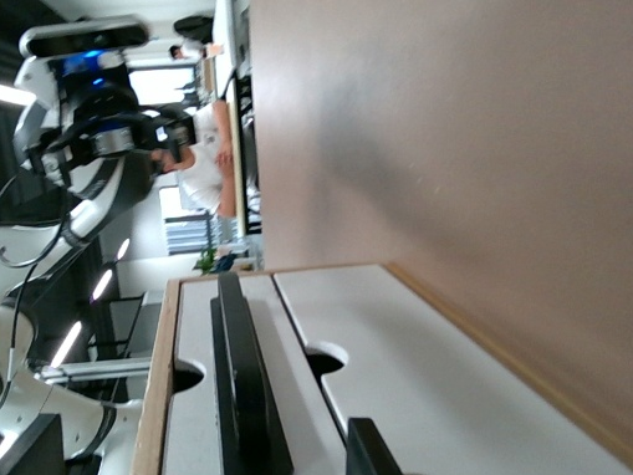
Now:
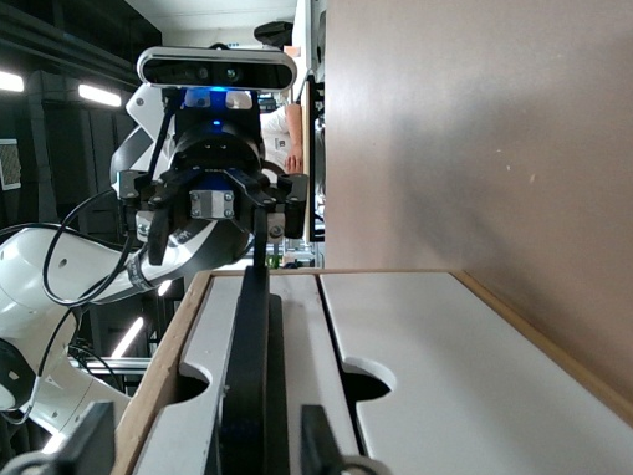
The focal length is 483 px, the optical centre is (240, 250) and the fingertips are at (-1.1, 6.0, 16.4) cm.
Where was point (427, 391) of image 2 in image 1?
[372, 363]
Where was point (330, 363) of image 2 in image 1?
[296, 347]
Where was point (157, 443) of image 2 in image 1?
[177, 421]
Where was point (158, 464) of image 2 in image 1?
[182, 435]
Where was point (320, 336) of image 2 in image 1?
[283, 326]
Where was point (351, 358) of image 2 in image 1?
[311, 343]
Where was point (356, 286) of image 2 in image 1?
[305, 282]
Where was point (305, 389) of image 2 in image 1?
[280, 369]
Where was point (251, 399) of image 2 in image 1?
[254, 378]
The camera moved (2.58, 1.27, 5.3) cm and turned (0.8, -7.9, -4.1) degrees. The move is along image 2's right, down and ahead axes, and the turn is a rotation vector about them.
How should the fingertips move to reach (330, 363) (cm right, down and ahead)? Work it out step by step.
In image 1: (296, 347)
Lens distortion: small
Without the rotation = (296, 347) rotated by (-0.8, 7.9, 4.1) degrees = (358, 363)
Shift in x = 358 - 330 = 28 px
Pixels from centre = 358 - 240 = 118 px
Depth = (focal length * move right - pixels from centre * move ahead) / shift = (483 * 2.58 - 118 * 5.3) / 28 = (1246.14 - 625.4) / 28 = 620.74 / 28 = 22.2 cm
Right of the camera = (x - centre x) * depth / focal length = (330 - 240) * 22.2 / 483 = 4.1 cm
Down from the camera = (y - centre y) * depth / focal length = (363 - 250) * 22.2 / 483 = 5.2 cm
Offset = (right, down, depth) - fingertips = (4.1, 5.2, 22.2) - (-1.1, 6.0, 16.4) = (5.2, -0.8, 5.8) cm
Is that point where the fingertips would close? no
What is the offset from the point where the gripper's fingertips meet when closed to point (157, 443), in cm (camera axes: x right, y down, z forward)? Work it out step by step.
In image 1: (177, 421)
Lens distortion: small
Without the rotation = (177, 421) rotated by (-0.8, 7.9, 4.1) degrees = (232, 424)
Shift in x = 232 - 157 = 75 px
Pixels from centre = 232 - 240 = -8 px
Depth = (focal length * move right - pixels from centre * move ahead) / shift = (483 * 2.58 - (-8) * 5.3) / 75 = (1246.14 - (-42.4)) / 75 = 1288.54 / 75 = 17.2 cm
Right of the camera = (x - centre x) * depth / focal length = (157 - 240) * 17.2 / 483 = -3.0 cm
Down from the camera = (y - centre y) * depth / focal length = (443 - 250) * 17.2 / 483 = 6.9 cm
Offset = (right, down, depth) - fingertips = (-3.0, 6.9, 17.2) - (-1.1, 6.0, 16.4) = (-1.9, 0.9, 0.8) cm
Is that point where the fingertips would close? maybe
